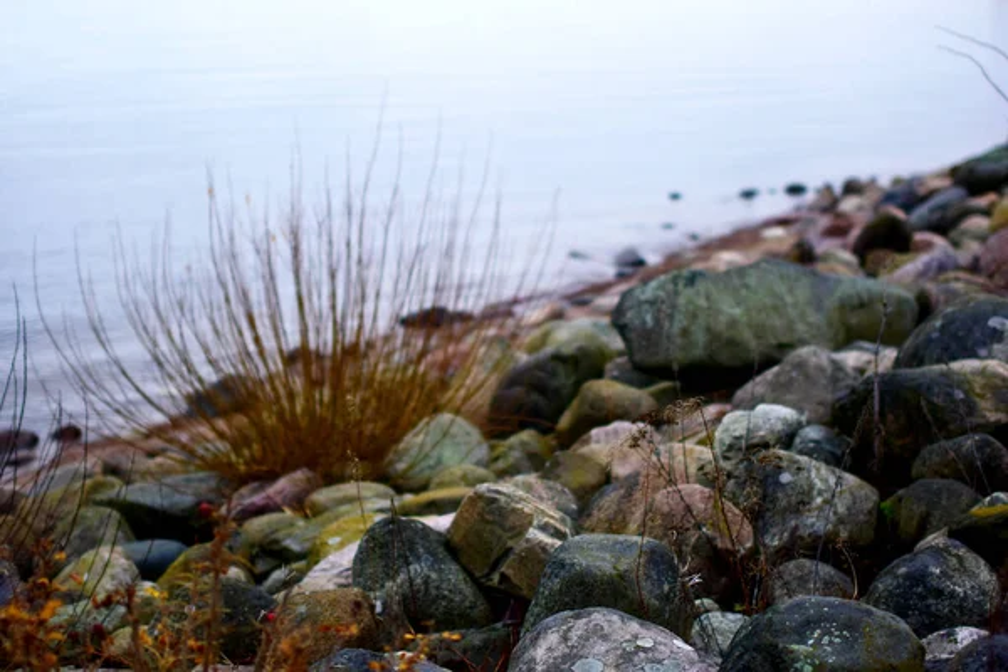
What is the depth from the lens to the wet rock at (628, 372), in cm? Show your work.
Edges: (605, 364), (660, 381)
Physical size across the view ≈ 36.6 cm
Size in pixels = √((660 - 605)² + (381 - 364)²) = 58 px
Focal length ≈ 1110 px
Depth = focal length · physical size / size in pixels = 1110 · 36.6 / 58 = 700.4 cm
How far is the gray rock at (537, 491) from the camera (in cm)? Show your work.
Edges: (504, 478), (576, 517)
Physical size across the view ≈ 33.7 cm
Size in pixels = √((576 - 504)² + (517 - 478)²) = 82 px
Depth = focal length · physical size / size in pixels = 1110 · 33.7 / 82 = 456.2 cm
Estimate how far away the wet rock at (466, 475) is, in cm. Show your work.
Edges: (428, 484), (496, 479)
Physical size across the view ≈ 34.2 cm
Size in pixels = √((496 - 428)² + (484 - 479)²) = 68 px
Depth = focal length · physical size / size in pixels = 1110 · 34.2 / 68 = 558.3 cm
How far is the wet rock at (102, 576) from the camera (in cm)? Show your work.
Edges: (58, 590), (132, 560)
Physical size across the view ≈ 33.5 cm
Size in pixels = √((132 - 58)² + (590 - 560)²) = 80 px
Depth = focal length · physical size / size in pixels = 1110 · 33.5 / 80 = 464.8 cm
